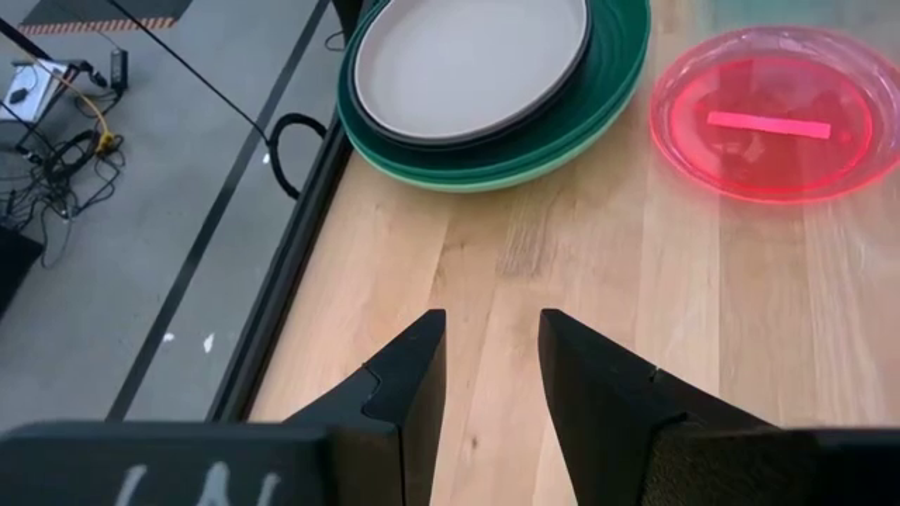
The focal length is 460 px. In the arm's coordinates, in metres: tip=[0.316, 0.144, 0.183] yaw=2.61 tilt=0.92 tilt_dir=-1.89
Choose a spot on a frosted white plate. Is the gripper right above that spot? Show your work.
Frosted white plate: pixel (464, 61)
Going straight down, the gripper lands at: (559, 452)
Error right in the picture: about -0.038 m
Error up in the picture: about 0.289 m
Picture right, in the arm's axes = (cos(yaw), sin(yaw)) = (cos(2.61), sin(2.61)) = (-0.862, 0.507)
Picture up, in the arm's axes = (-sin(yaw), cos(yaw)) = (-0.507, -0.862)
Move = error right * picture right + error up * picture up = -0.038 * (-0.862, 0.507) + 0.289 * (-0.507, -0.862) = (-0.114, -0.268) m
New position = tip + move = (0.316, 0.144) + (-0.114, -0.268) = (0.202, -0.124) m
Length of the move = sqrt((-0.114)^2 + (-0.268)^2) = 0.291 m
Lined up (within 0.02 m)? 0.291 >= 0.02, so no
